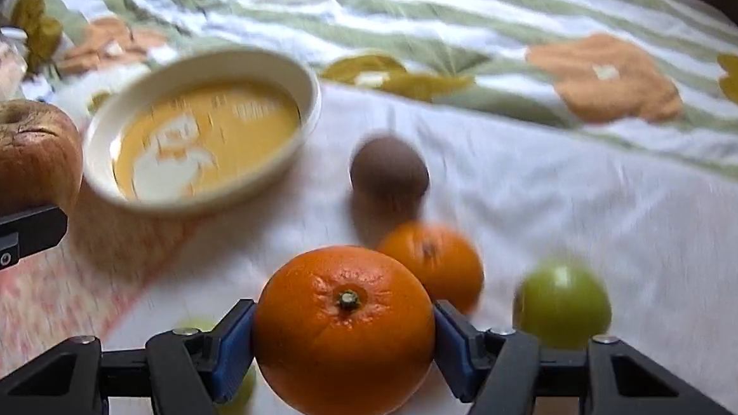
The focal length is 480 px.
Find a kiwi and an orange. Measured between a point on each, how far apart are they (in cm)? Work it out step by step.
Kiwi: pixel (389, 171), depth ≈ 29.8 cm
Orange: pixel (342, 323), depth ≈ 11.3 cm
Gap in the image plane ≈ 5.6 cm
Depth gap = 29.8 - 11.3 = 18.5 cm
Distance = sqrt(gap in the image plane^2 + depth gap^2) = sqrt(5.6^2 + 18.5^2) = 19.3 cm
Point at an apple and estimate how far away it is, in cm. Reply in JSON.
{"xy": [14, 154], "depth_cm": 15.2}
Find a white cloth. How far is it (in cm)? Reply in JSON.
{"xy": [706, 263], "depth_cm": 25.1}
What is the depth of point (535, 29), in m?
0.809
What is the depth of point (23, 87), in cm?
87.1
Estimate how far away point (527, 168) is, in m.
0.325
